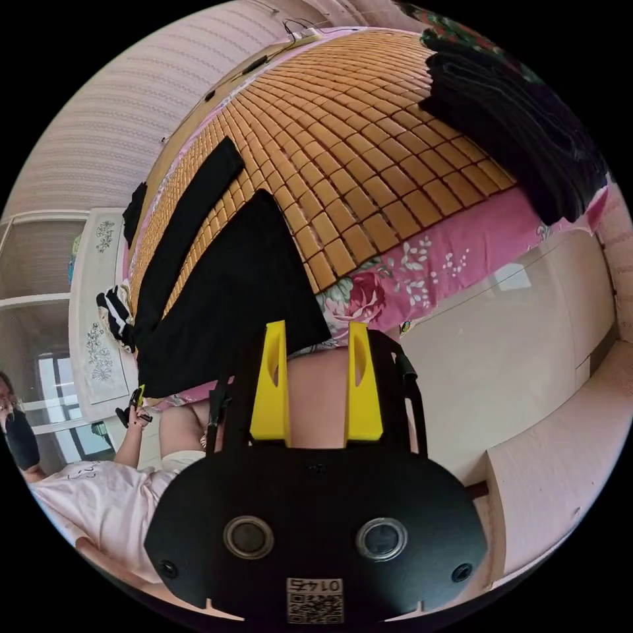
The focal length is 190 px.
Q: the depth at point (377, 197)? [m]
A: 0.156 m
Q: the depth at point (431, 184)? [m]
A: 0.128 m
Q: the depth at point (344, 263)? [m]
A: 0.180 m
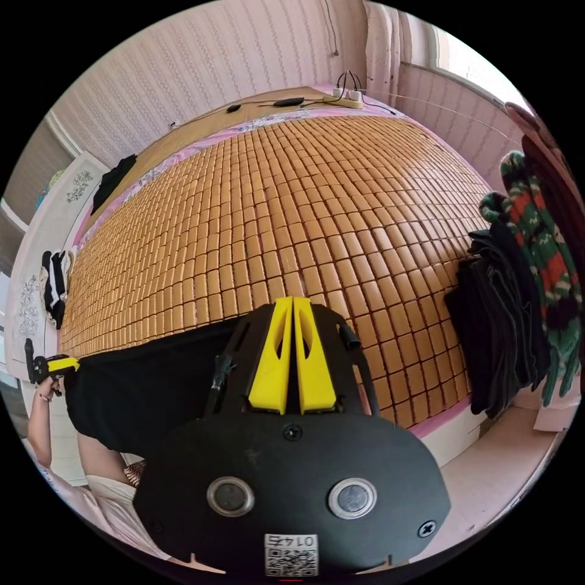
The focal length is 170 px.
Q: the depth at point (183, 325)? [m]
A: 0.233 m
Q: the depth at point (153, 390)? [m]
A: 0.202 m
Q: the depth at point (249, 275)? [m]
A: 0.240 m
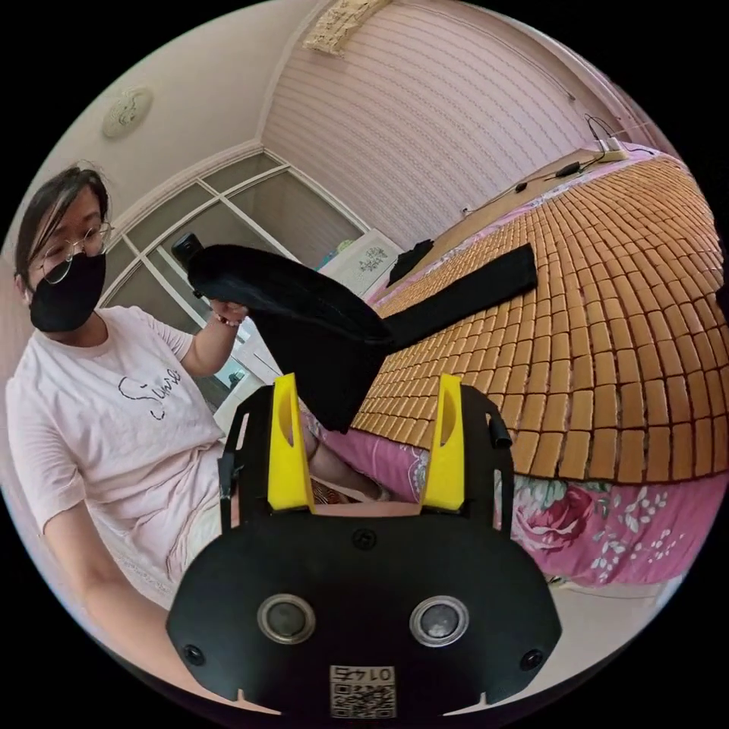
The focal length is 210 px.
Q: the depth at point (204, 489)? [m]
A: 0.273 m
Q: the depth at point (361, 231)? [m]
A: 2.021 m
Q: the depth at point (441, 471)? [m]
A: 0.066 m
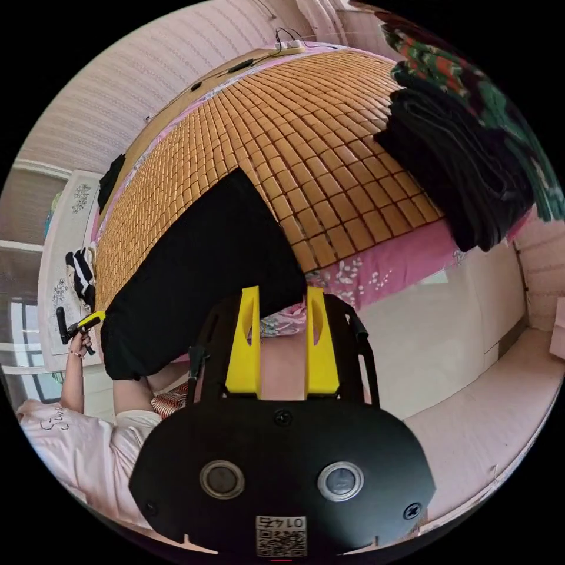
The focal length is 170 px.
Q: the depth at point (388, 291)? [m]
A: 0.193 m
Q: the depth at point (214, 221)? [m]
A: 0.239 m
Q: the depth at point (359, 183)? [m]
A: 0.175 m
